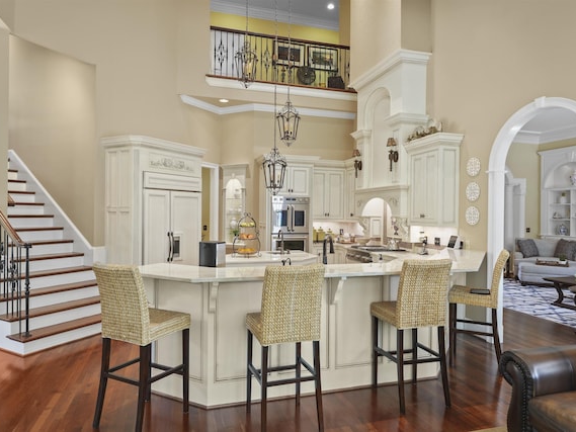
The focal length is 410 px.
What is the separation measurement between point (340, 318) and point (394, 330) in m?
0.55

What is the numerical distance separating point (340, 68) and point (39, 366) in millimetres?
7901

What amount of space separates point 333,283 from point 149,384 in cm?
165

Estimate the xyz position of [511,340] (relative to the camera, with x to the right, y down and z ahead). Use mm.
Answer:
(2703, 1504, 4957)

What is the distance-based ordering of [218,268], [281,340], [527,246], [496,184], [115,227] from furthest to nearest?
[527,246]
[115,227]
[496,184]
[218,268]
[281,340]

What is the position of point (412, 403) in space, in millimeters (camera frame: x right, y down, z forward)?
(997, 1499, 3297)

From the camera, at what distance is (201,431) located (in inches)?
113

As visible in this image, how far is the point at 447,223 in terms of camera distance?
558 centimetres

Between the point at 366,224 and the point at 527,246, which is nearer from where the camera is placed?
the point at 366,224

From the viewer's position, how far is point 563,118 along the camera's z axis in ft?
27.9

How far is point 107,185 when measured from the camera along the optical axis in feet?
20.2

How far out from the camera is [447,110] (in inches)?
229

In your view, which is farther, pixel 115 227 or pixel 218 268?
pixel 115 227

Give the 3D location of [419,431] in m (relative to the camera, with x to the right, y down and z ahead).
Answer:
(0.92, 1.50, 2.86)

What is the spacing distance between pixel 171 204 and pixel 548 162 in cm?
902

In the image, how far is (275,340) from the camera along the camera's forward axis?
2843 millimetres

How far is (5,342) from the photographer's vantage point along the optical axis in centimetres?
459

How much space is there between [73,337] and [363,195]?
199 inches

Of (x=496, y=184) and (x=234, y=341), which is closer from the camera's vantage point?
(x=234, y=341)

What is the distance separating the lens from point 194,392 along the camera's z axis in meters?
3.28

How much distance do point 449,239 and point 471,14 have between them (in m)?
2.98

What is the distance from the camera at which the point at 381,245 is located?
7.46m

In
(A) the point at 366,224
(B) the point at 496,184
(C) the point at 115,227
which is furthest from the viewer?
(A) the point at 366,224
